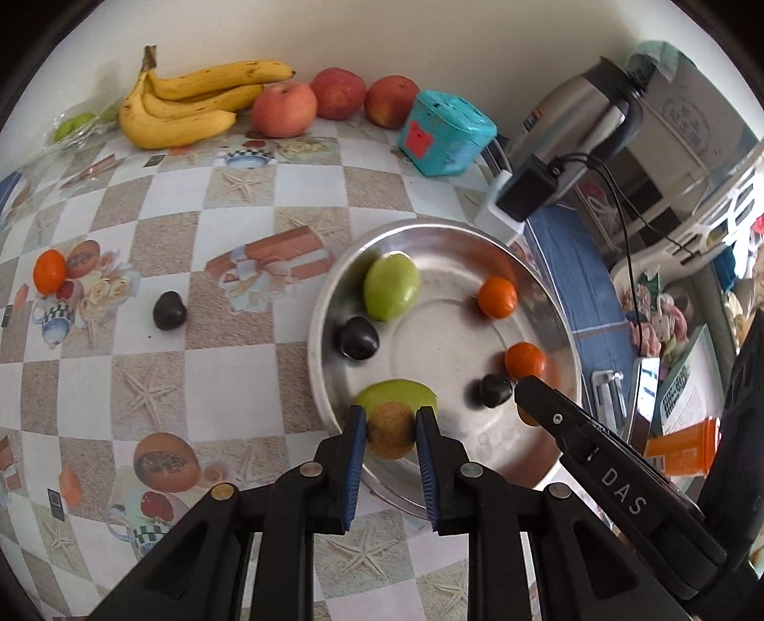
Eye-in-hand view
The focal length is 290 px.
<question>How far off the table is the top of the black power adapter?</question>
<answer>97 millimetres</answer>
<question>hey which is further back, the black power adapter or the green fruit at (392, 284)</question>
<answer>The black power adapter</answer>
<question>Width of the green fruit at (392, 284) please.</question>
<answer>43 millimetres</answer>
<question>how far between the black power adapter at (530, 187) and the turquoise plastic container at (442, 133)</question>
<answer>102 millimetres</answer>
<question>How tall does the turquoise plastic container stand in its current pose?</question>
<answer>85 millimetres</answer>
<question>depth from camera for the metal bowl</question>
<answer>228 millimetres</answer>
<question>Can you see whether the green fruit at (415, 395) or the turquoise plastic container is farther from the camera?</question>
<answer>The turquoise plastic container</answer>
